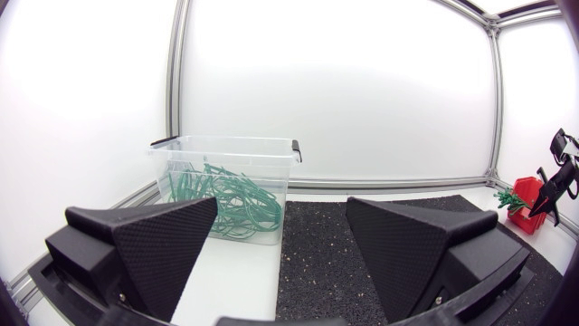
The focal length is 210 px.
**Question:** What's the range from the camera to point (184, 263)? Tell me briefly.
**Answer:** The camera sees point (184, 263) at a depth of 60 millimetres.

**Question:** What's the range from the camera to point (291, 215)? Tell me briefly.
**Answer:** The camera sees point (291, 215) at a depth of 447 millimetres.

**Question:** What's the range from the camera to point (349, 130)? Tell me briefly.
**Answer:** The camera sees point (349, 130) at a depth of 611 millimetres.

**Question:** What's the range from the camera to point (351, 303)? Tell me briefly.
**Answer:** The camera sees point (351, 303) at a depth of 198 millimetres.

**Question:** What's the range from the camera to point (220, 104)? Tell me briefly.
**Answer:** The camera sees point (220, 104) at a depth of 617 millimetres.

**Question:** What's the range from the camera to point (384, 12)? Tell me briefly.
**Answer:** The camera sees point (384, 12) at a depth of 525 millimetres.

